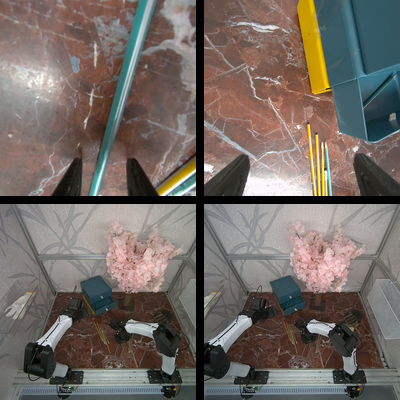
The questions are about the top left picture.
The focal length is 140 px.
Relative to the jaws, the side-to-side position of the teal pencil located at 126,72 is 1.1 centimetres to the right.
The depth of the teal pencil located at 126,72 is 7.1 centimetres.
